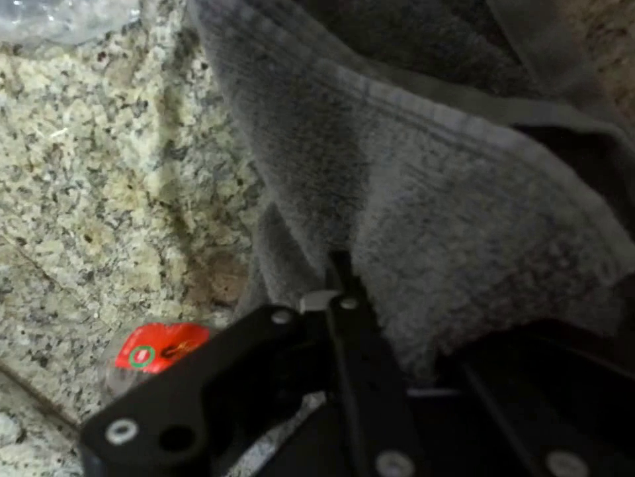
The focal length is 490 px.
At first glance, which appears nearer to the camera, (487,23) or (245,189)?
(487,23)

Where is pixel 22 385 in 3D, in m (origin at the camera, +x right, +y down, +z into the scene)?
(-0.181, 0.090, 0.284)

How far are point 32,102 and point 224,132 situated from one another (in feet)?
0.408

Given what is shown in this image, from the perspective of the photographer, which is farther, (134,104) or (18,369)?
(18,369)

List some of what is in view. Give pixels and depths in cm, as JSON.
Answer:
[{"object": "speckled counter", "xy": [71, 165], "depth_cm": 29.8}]

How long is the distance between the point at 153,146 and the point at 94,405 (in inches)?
7.01

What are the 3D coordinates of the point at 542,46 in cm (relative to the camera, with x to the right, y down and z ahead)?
(9.6, -8.3, 21.7)

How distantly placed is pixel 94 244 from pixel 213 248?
89 mm

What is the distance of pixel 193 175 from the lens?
0.285m

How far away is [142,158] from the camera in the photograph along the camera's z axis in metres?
0.286

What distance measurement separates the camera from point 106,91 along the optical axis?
270 mm

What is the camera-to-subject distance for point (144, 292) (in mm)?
335

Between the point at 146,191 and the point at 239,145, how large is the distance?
2.83 inches

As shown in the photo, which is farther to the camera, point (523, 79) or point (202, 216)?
point (202, 216)

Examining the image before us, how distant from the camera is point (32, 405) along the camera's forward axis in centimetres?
27.7

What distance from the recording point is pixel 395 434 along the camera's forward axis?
0.076 m

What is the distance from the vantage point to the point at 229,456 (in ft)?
0.326

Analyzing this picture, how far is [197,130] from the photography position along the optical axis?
0.271m
